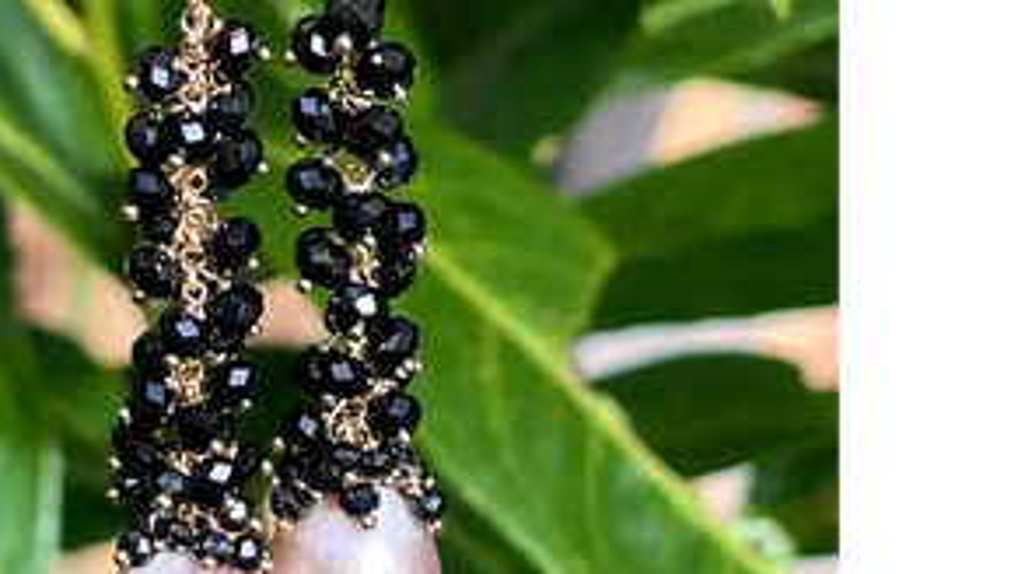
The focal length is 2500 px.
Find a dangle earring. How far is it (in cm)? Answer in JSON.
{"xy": [358, 253], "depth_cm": 17.9}
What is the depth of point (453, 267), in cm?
20.0
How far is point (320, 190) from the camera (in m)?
0.18
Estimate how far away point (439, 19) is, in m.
0.24
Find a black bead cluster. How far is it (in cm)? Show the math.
Location: (204, 309)
Edge pixels: (190, 547), (211, 22)
Span in the image = √((211 − 190)² + (547 − 22)²) = 525 px
Physical span ≈ 3.8 cm
Distance = focal length × physical span ÷ span in the image = 2500 × 3.8 ÷ 525 = 18.1 cm
